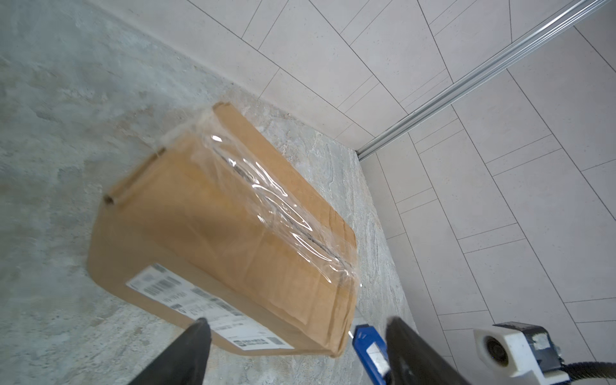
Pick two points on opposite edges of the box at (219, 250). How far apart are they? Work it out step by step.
Actual span ≈ 17.6 cm
Edge pixels: (138, 166), (319, 354)
Span in the image = √((319 − 138)² + (354 − 166)²) = 261 px
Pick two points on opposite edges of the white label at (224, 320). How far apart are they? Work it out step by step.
Actual span ≈ 12.5 cm
Edge pixels: (139, 273), (276, 349)
Span in the image = √((276 − 139)² + (349 − 273)²) = 157 px
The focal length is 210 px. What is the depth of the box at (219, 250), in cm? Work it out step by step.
Distance from the camera = focal length × actual span ÷ span in the image = 210 × 17.6 ÷ 261 = 14.2 cm
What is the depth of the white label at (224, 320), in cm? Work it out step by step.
Distance from the camera = focal length × actual span ÷ span in the image = 210 × 12.5 ÷ 157 = 16.7 cm
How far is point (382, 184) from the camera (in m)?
0.784
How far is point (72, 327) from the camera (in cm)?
18.4
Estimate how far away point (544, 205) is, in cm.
50.6
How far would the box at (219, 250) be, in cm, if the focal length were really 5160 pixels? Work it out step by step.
Distance from the camera = focal length × actual span ÷ span in the image = 5160 × 17.6 ÷ 261 = 348.0 cm
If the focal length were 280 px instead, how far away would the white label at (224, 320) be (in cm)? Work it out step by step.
Distance from the camera = focal length × actual span ÷ span in the image = 280 × 12.5 ÷ 157 = 22.3 cm
